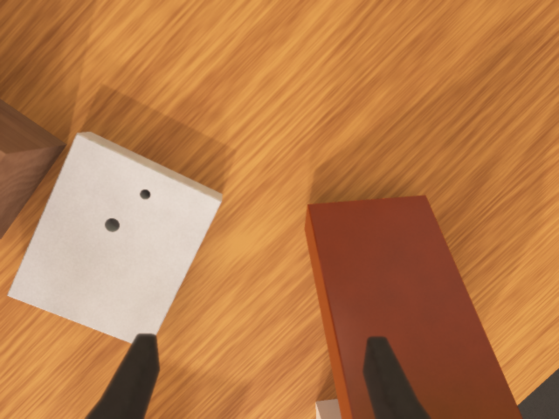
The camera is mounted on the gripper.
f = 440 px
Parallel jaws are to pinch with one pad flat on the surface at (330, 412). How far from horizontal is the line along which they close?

0 deg.

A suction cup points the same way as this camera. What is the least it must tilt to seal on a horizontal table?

13 deg.

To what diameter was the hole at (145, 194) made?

0.4 cm.

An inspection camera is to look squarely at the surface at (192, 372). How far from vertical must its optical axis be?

0 deg.

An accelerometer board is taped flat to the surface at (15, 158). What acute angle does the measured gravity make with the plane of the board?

0 deg.

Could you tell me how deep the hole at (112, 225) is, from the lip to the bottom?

0.9 cm.

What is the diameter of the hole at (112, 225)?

0.6 cm.

